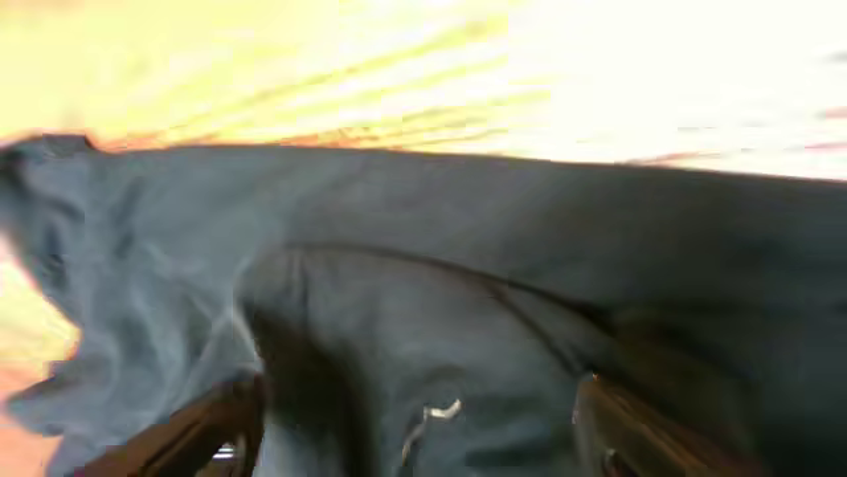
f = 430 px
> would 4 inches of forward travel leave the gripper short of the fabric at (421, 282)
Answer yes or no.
No.
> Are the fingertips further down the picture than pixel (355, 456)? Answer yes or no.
No.
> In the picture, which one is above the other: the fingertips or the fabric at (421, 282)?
The fabric at (421, 282).
